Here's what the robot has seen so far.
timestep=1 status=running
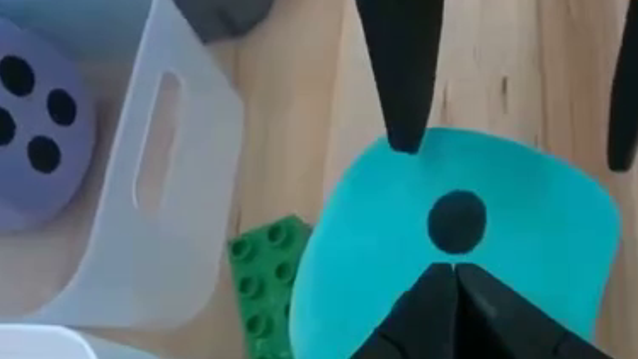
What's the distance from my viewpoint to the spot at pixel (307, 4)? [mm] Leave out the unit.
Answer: 296
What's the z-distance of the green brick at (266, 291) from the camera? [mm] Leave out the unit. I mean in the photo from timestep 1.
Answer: 221
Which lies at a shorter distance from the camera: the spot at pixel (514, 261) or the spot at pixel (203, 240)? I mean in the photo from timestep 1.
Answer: spot at pixel (514, 261)
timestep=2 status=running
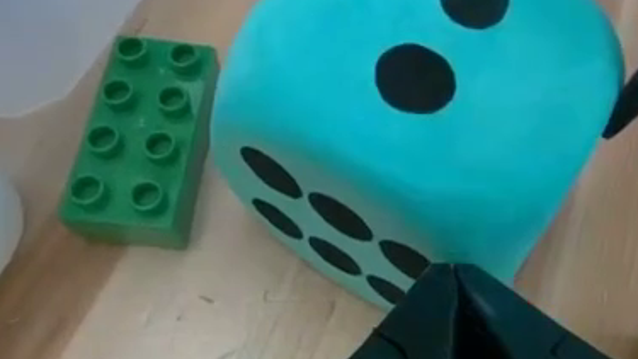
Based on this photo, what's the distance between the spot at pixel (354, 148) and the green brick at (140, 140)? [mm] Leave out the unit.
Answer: 90
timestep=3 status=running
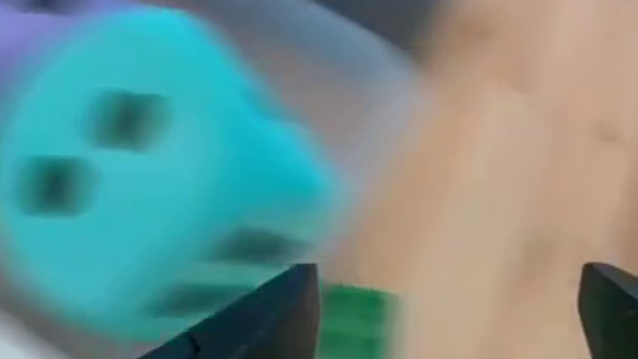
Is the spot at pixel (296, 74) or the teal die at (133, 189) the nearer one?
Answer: teal die at (133, 189)
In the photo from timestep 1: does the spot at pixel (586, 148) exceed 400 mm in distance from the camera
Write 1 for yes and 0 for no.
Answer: 0
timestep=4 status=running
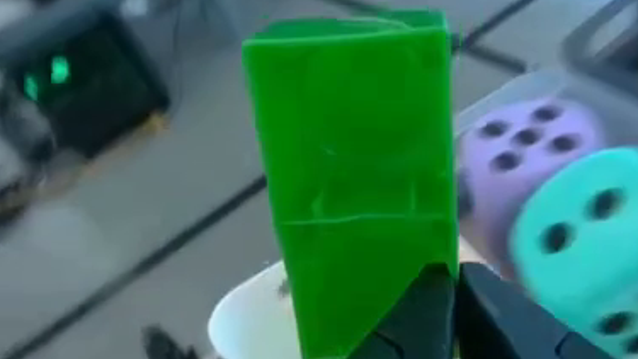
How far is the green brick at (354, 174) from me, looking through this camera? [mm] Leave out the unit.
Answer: 101
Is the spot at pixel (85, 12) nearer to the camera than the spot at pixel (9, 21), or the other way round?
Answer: spot at pixel (85, 12)
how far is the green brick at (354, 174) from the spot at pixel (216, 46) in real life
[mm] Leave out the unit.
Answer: 3162
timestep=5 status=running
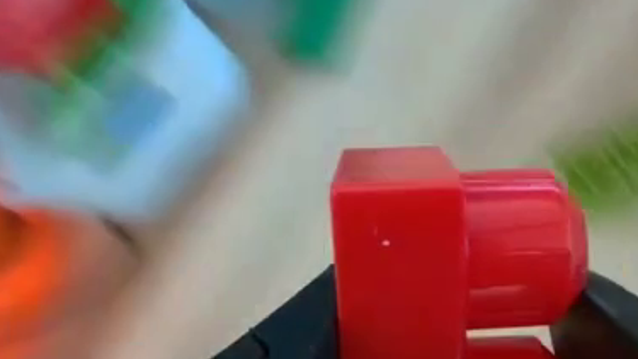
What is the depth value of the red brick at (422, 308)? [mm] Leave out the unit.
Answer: 76
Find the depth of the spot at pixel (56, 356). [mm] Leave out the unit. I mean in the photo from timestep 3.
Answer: 224
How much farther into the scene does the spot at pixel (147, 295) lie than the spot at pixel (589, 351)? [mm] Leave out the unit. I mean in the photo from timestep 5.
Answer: 259
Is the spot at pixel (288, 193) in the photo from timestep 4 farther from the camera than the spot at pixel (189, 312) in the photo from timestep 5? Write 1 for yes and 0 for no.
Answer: 0
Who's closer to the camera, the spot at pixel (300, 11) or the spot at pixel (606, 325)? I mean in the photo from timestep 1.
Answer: spot at pixel (606, 325)
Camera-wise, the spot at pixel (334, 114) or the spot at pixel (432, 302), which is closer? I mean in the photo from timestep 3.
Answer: spot at pixel (432, 302)
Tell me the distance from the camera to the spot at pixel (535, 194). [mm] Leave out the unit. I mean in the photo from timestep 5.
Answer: 81
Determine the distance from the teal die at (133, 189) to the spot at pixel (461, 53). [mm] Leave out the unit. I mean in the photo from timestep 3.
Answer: 211
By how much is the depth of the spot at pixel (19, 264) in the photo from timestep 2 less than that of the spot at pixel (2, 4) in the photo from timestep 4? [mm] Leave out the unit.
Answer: 2701
